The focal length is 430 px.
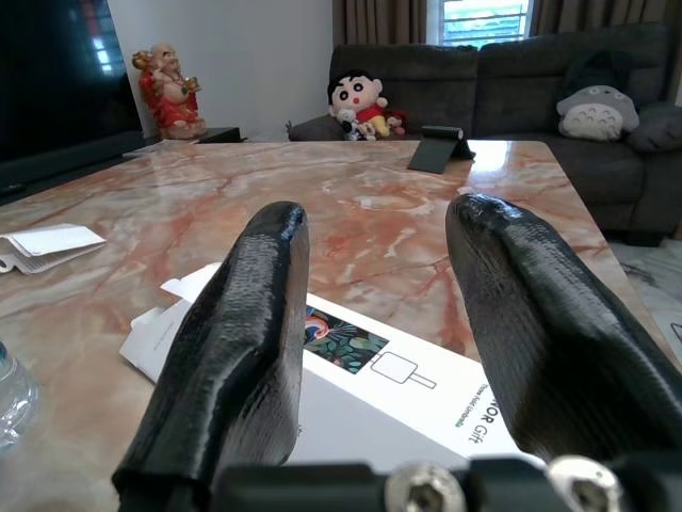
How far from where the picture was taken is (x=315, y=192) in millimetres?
656

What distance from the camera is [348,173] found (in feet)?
2.43

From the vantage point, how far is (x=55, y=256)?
489 mm

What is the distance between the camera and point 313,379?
0.24m

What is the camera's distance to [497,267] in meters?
0.07

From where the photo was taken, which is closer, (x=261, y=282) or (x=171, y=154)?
(x=261, y=282)

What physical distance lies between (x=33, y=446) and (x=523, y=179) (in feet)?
2.09

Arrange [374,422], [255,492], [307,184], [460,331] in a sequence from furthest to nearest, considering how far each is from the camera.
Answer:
[307,184] > [460,331] > [374,422] > [255,492]

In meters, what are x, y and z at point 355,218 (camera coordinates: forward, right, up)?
(0.546, 0.021, 0.041)

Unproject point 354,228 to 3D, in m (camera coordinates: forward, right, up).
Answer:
(0.514, 0.018, 0.026)

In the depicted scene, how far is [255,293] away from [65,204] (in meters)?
0.78

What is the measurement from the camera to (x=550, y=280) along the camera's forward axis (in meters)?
0.06

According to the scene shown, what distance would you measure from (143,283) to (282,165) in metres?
0.44

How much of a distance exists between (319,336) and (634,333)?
226 millimetres

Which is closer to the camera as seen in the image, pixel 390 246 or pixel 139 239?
pixel 390 246

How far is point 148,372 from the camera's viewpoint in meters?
0.30

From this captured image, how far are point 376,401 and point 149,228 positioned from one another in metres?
0.45

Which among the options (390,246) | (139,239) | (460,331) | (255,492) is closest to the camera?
(255,492)

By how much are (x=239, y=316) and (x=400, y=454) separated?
0.560 feet

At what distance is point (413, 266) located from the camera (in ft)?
1.38

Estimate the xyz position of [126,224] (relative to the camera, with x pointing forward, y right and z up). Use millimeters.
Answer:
(593, -291, 36)

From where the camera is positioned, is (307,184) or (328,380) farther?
(307,184)

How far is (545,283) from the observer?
63 mm
